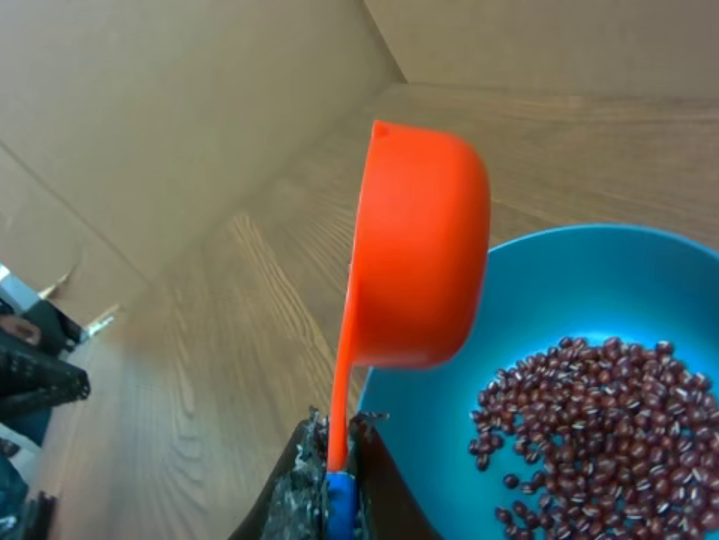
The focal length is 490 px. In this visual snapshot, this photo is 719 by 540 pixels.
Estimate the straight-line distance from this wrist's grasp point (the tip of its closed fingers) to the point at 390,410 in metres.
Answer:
0.156

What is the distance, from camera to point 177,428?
0.510 m

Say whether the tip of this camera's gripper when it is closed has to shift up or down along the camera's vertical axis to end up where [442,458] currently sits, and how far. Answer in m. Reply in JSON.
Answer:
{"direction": "down", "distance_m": 0.062}

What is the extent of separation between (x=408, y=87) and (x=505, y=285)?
0.689 metres

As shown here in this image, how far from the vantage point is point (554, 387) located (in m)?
0.251

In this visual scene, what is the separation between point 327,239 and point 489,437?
40.3 centimetres

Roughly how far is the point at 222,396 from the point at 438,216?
0.459 meters

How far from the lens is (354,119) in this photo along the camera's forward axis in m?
0.914

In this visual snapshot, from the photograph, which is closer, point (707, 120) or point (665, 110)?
point (707, 120)

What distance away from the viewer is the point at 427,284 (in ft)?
0.315

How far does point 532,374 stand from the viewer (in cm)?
26.4

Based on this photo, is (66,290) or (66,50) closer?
(66,50)

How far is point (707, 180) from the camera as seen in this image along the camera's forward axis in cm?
35.0

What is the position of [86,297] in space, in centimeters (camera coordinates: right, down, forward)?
(-50.9, 5.2, 89.3)

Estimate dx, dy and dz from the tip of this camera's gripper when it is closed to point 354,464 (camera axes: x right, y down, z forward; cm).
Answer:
(0.1, -0.5, -2.0)

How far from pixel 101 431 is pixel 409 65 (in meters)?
0.719

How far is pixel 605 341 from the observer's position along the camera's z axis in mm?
255

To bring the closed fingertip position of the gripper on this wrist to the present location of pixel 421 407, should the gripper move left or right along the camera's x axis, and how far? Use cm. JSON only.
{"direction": "right", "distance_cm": 3.5}

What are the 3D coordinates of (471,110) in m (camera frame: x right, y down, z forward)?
(0.150, -0.214, 0.655)

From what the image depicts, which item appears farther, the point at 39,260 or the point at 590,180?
the point at 39,260

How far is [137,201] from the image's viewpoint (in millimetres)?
862

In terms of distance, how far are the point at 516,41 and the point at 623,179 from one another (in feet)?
0.796

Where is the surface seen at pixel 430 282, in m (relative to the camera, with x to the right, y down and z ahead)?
(0.014, 0.003, 0.096)

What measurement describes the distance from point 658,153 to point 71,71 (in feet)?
2.675

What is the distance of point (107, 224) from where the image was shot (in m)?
0.860

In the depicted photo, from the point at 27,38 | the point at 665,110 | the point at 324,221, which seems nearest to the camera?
the point at 665,110

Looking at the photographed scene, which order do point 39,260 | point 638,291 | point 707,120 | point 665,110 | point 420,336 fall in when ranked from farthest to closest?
point 39,260
point 665,110
point 707,120
point 638,291
point 420,336
